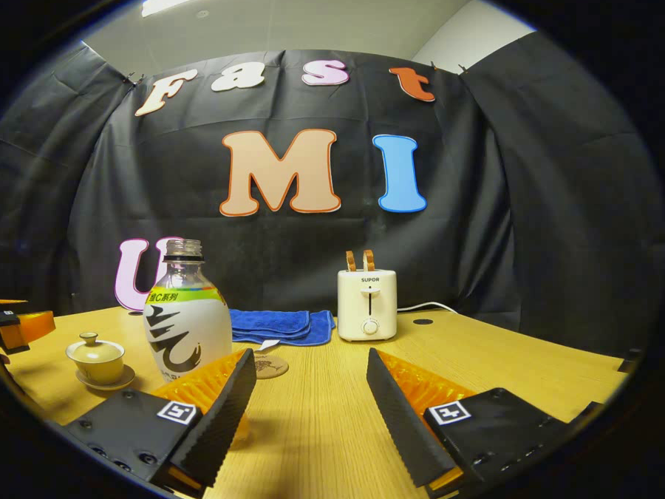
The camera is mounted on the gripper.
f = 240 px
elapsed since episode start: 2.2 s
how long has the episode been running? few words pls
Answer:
2.2 seconds
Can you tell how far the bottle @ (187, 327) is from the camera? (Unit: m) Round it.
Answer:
0.12 m
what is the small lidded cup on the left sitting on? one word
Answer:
saucer
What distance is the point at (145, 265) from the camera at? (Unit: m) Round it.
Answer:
0.64 m
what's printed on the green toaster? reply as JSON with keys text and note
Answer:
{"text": "SUPOR", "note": "the toaster is white, not green"}
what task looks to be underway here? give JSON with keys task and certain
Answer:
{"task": "unclear, an open gripper is facing a table with a bottle, a lidded cup and a toaster", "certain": false}
